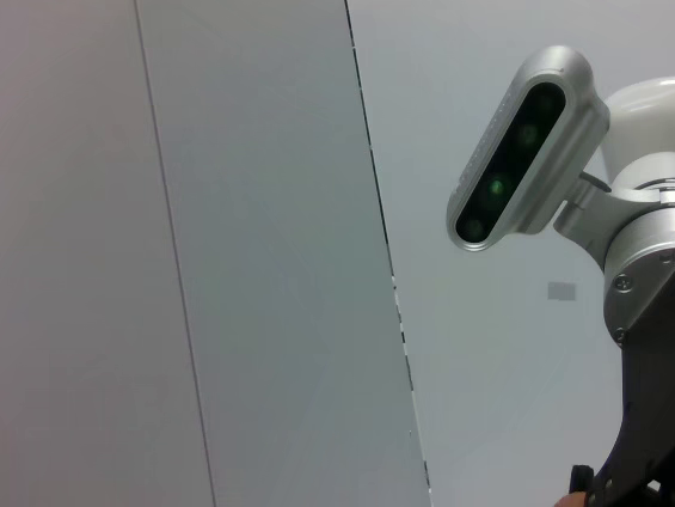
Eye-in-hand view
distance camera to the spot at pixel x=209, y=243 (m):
0.577
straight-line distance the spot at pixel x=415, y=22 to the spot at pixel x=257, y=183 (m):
0.315
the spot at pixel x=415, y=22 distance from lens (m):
0.833
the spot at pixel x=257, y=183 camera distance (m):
0.649
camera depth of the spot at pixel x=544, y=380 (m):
0.801
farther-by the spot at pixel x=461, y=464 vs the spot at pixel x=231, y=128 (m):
0.205
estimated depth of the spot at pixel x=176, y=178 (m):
0.556
